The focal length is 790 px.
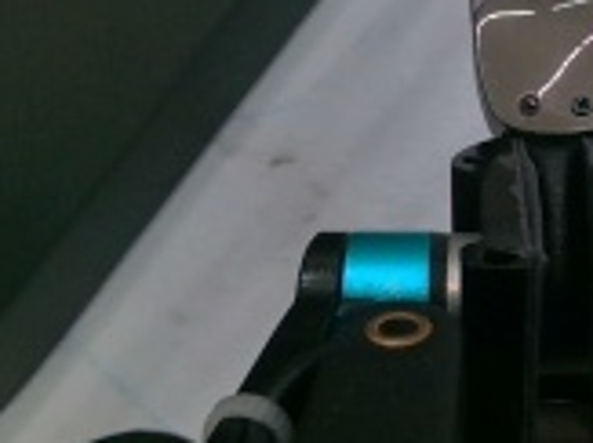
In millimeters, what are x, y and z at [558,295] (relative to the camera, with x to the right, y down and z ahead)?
(31, 9, 90)

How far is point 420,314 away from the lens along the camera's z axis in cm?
7.6

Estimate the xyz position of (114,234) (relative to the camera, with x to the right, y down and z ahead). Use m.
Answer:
(-0.037, 0.002, 0.180)

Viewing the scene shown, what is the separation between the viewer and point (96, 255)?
18.0cm

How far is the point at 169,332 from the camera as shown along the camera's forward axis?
0.187 meters

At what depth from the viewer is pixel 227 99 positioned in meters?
0.179

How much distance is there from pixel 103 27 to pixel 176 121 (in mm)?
41

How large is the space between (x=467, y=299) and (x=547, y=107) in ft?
0.091

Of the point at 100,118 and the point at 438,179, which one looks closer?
the point at 438,179

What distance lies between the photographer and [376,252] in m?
0.089

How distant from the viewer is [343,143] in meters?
0.178

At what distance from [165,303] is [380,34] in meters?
0.077

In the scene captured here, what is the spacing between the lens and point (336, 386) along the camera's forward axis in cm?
6.7

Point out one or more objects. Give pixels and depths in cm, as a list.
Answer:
- metal key clip (547, 12): 9.1 cm

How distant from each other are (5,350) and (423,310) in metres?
0.124

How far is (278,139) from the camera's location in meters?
0.183

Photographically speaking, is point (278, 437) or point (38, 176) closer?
point (278, 437)

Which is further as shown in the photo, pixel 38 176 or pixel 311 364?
pixel 38 176
